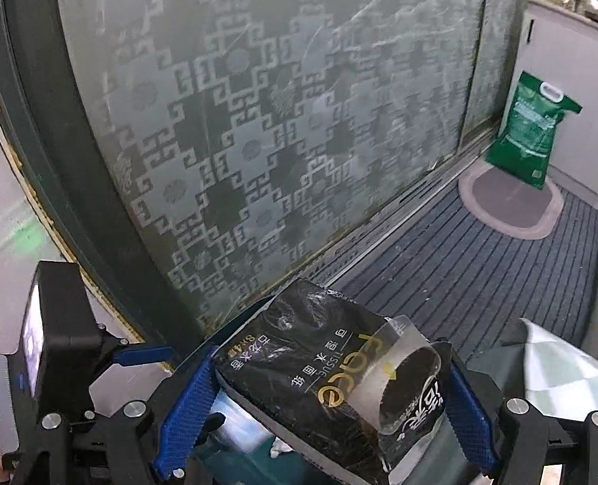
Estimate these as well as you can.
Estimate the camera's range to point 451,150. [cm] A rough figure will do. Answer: 88 centimetres
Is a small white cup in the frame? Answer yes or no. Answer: no
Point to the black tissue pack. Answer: 326,390
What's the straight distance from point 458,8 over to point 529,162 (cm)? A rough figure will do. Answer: 73 centimetres
